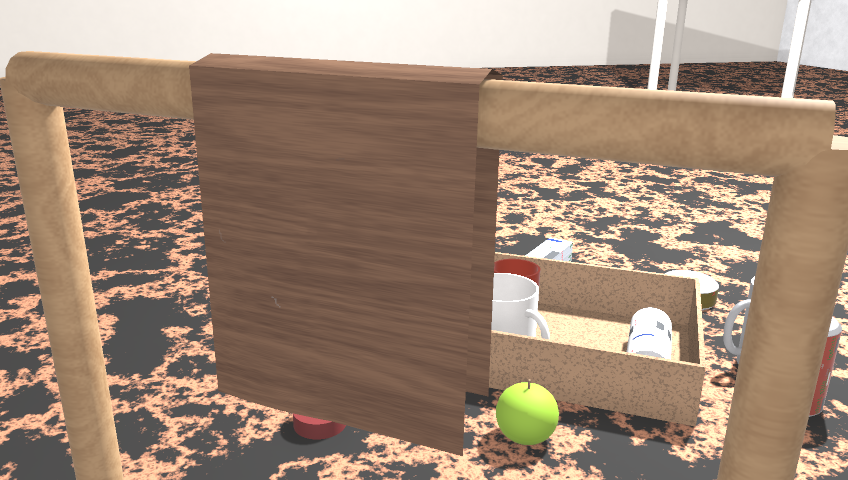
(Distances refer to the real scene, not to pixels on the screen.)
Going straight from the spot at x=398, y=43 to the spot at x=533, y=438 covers 3493 millimeters.
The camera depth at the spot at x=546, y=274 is 1054 millimeters.
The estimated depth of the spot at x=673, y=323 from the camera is 1013 millimeters.
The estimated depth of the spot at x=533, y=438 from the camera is 721 millimeters.
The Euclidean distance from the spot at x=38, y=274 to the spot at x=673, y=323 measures 852 millimeters.
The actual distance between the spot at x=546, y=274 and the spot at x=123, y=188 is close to 1085 millimeters.
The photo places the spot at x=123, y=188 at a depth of 1648 millimeters.
